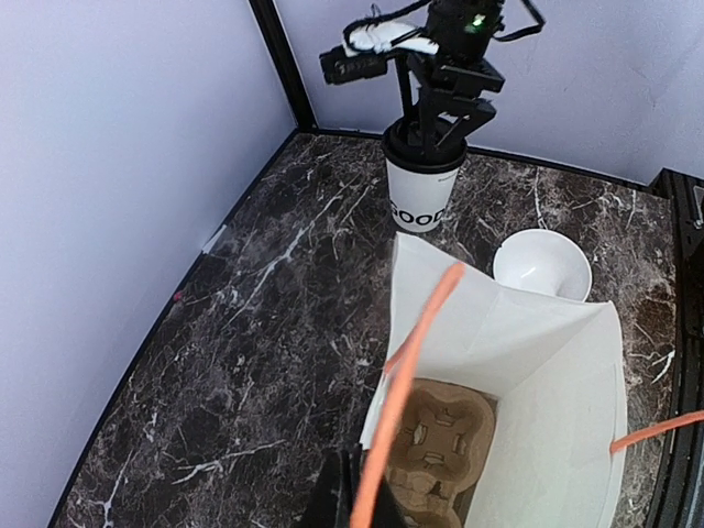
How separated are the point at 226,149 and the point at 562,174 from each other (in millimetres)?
570

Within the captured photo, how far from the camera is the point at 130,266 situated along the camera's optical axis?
50.9 centimetres

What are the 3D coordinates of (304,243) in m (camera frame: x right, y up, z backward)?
(-0.058, 0.033, -0.566)

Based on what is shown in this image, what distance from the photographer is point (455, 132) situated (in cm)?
31.5

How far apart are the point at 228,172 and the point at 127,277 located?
10.30 inches

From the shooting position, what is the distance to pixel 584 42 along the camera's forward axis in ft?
1.317

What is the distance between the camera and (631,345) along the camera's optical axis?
1.159ft

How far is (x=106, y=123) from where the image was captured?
0.416 m

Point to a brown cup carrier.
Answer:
(446, 439)

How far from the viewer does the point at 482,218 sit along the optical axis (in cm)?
51.2

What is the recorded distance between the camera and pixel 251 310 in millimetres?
521

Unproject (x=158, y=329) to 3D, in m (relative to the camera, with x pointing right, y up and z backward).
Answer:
(-0.289, -0.101, -0.541)

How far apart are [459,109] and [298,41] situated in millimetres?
495

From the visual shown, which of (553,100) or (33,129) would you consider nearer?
(33,129)

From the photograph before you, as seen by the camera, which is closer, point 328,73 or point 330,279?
point 328,73

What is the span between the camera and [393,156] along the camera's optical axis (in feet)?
1.204

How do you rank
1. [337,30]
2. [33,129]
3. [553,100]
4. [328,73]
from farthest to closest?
[337,30]
[553,100]
[33,129]
[328,73]

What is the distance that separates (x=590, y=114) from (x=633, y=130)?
0.264 ft
